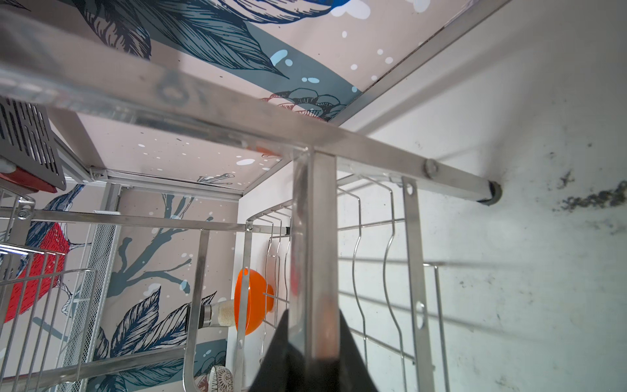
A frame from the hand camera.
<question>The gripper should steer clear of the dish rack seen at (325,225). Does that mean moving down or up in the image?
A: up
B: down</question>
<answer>B</answer>
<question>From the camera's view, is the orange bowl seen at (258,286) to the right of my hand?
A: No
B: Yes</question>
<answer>A</answer>
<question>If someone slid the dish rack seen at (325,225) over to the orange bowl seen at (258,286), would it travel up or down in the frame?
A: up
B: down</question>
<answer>B</answer>
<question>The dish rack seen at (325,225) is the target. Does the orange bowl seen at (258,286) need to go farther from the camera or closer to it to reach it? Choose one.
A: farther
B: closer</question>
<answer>B</answer>
